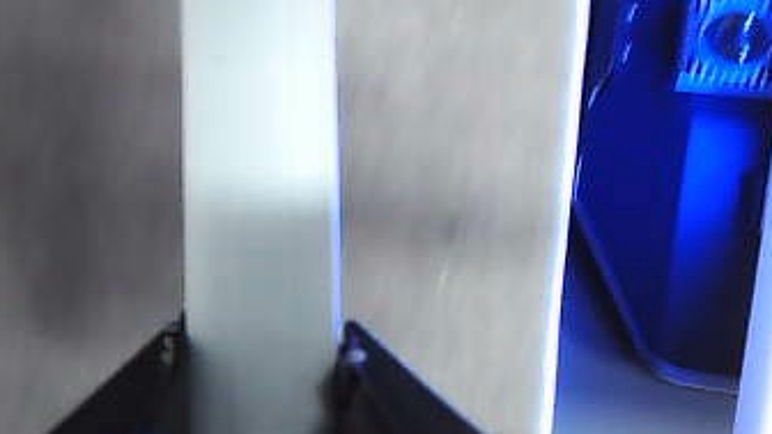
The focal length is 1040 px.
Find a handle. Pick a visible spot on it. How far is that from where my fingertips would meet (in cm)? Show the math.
Where the fingertips would meet: at (263, 359), depth ≈ 13.3 cm
Handle: at (258, 56), depth ≈ 11.6 cm
Forward = object depth - fingertip depth = 11.6 - 13.3 = -1.7 cm
Right of the fingertips ≈ -0.1 cm
Down from the fingertips ≈ -3.7 cm
Straight-line distance = sqrt(forward^2 + right^2 + down^2) = sqrt((-1.7)^2 + (-0.1)^2 + (-3.7)^2) = 4.1 cm
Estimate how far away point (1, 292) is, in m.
0.24
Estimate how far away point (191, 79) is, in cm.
11.8
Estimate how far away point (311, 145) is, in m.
0.12
